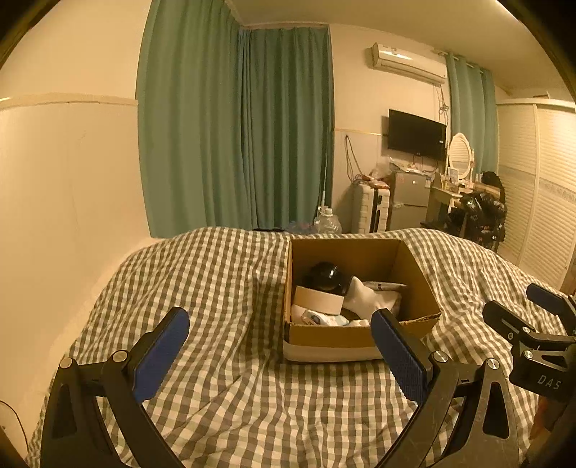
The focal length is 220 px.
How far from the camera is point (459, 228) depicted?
46.51 inches

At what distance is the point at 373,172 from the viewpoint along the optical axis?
202.3 centimetres

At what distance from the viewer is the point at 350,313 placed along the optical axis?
13.18 inches

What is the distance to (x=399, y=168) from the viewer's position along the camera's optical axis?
6.173 feet

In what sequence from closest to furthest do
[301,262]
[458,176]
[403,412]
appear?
[403,412], [301,262], [458,176]

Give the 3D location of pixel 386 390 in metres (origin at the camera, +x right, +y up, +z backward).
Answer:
(0.140, -0.194, -0.228)

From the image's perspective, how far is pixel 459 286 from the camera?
1.107 feet

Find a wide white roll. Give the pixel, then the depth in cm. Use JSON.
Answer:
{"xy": [319, 299], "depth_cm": 31.5}

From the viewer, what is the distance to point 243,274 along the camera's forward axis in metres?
0.399

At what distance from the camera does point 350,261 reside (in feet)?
1.270

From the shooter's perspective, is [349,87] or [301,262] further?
[349,87]

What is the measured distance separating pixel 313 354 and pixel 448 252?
0.399 metres

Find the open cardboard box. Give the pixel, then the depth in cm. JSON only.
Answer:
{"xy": [364, 334], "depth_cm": 22.5}

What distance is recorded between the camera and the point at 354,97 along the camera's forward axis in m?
1.767

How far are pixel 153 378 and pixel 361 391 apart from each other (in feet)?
0.878

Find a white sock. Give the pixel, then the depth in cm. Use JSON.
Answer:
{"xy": [364, 300], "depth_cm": 31.6}

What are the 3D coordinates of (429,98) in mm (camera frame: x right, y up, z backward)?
(1473, 1473, -1492)

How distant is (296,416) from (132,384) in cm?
22.2

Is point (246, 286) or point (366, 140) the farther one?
point (366, 140)

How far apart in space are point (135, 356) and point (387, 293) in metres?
0.345

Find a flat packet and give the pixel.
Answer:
(383, 285)
